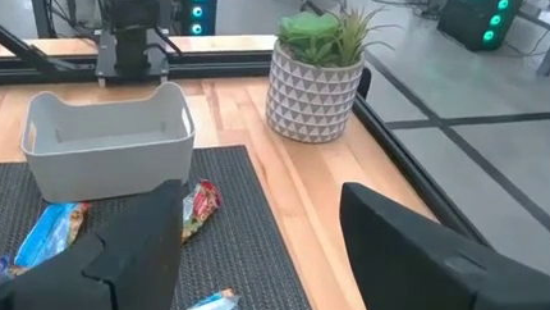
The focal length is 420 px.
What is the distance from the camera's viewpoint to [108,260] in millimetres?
63

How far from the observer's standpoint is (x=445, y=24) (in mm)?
3800

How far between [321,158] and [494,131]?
2.212m

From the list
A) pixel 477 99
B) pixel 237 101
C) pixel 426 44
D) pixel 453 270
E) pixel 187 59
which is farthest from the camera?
pixel 426 44

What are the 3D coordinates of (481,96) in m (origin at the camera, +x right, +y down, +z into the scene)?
(1.308, -0.377, 2.826)

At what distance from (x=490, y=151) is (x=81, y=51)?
7.080 ft

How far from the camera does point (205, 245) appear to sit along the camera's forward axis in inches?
17.98

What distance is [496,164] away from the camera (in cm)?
222.2

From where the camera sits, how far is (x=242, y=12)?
3.351 metres

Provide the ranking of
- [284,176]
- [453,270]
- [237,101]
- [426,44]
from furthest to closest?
[426,44] → [237,101] → [284,176] → [453,270]

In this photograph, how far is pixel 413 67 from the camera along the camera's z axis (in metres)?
3.087

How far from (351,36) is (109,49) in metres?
0.434

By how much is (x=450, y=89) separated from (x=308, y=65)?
2.567 m

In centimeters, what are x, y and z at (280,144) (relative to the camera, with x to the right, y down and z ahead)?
(0.7, -1.7, 62.6)

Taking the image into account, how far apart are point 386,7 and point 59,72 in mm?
3983

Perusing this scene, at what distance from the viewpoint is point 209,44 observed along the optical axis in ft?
2.822

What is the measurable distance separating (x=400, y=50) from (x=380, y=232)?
11.317 ft

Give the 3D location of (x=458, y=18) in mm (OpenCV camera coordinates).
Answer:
(1539, -1159, 3681)

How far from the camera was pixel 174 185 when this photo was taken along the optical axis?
101 millimetres

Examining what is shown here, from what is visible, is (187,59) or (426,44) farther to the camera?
(426,44)

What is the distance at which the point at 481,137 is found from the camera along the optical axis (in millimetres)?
2412

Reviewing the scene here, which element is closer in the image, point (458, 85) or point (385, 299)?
point (385, 299)

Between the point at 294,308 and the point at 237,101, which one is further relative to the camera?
the point at 237,101
